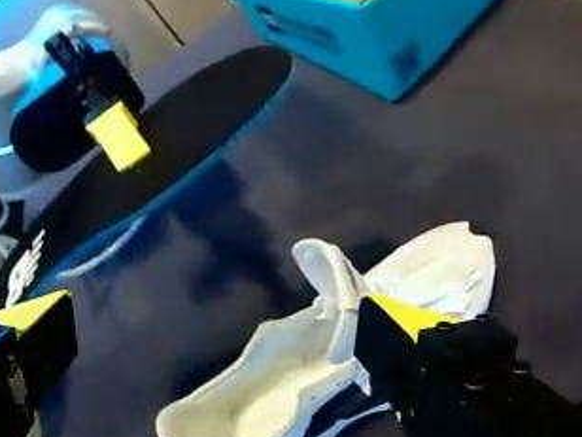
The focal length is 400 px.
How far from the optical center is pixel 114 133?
0.671 ft

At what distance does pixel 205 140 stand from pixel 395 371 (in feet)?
0.459

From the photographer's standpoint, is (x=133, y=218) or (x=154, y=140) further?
(x=154, y=140)

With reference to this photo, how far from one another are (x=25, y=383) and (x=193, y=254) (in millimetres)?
423

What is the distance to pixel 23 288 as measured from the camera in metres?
0.201

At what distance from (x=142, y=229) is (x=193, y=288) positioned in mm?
158

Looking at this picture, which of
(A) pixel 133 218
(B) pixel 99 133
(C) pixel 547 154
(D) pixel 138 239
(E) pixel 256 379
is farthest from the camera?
(D) pixel 138 239

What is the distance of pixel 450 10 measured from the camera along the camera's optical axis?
0.433 m

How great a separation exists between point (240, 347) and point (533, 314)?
0.279 m

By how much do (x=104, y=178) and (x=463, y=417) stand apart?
20.6cm

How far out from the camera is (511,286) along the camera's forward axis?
309mm

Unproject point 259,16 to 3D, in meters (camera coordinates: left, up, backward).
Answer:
(0.044, 0.337, -0.605)

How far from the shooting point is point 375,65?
0.435 m

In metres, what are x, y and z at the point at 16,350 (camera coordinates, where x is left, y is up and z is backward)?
(0.057, -0.032, -0.069)

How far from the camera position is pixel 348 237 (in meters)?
0.409

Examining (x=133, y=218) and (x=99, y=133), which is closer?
(x=133, y=218)

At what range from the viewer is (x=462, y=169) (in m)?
0.388

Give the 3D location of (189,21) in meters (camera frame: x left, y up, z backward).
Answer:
(0.505, 1.017, -1.835)

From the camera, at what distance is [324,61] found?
1.807 feet

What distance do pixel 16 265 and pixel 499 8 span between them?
646 mm

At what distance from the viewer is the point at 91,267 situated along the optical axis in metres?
0.555

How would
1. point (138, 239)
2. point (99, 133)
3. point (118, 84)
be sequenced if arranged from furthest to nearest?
point (138, 239) > point (118, 84) > point (99, 133)

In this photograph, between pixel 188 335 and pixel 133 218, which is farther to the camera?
pixel 188 335
